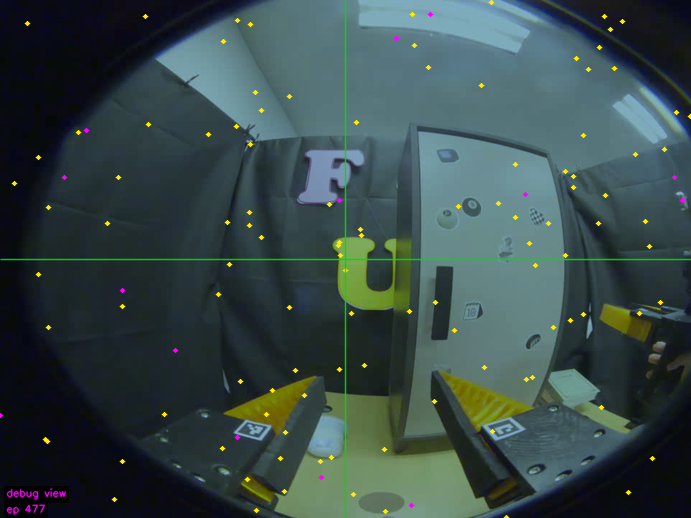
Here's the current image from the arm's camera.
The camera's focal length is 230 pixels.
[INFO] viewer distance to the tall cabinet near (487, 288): 39.7 cm
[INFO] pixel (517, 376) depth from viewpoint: 36.5 cm
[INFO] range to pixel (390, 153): 106.4 cm
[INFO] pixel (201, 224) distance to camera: 86.1 cm
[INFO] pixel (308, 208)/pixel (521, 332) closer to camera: Pixel (521, 332)
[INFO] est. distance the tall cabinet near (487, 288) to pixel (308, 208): 83.7 cm
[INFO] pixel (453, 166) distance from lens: 43.1 cm
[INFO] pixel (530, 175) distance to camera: 39.9 cm
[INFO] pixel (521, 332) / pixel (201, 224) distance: 118.5 cm
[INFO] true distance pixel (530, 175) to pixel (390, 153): 79.9 cm
